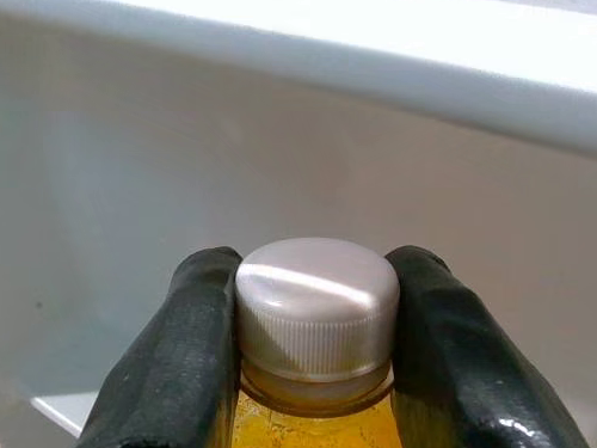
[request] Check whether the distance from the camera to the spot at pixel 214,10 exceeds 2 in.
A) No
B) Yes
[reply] B
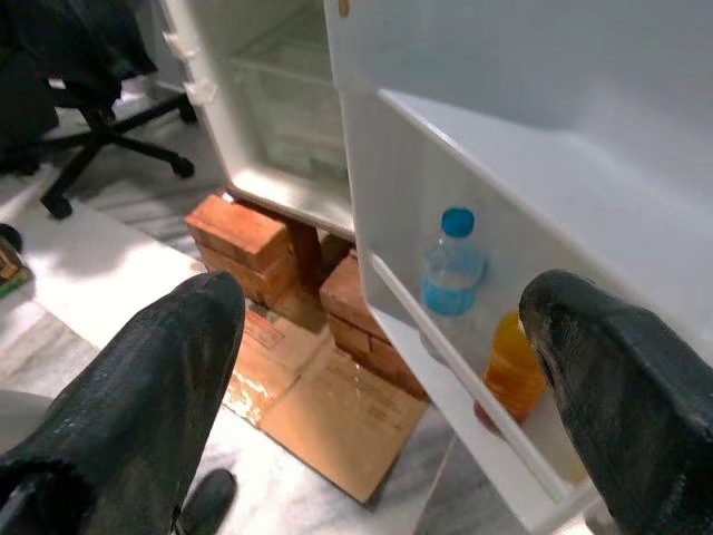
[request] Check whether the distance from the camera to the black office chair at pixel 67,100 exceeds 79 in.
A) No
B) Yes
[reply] A
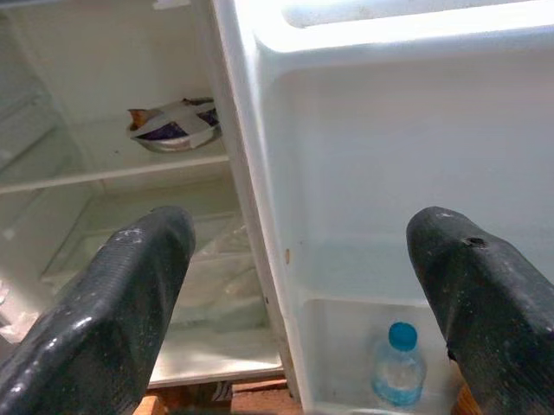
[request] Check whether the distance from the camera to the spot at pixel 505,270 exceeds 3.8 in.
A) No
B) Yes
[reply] A
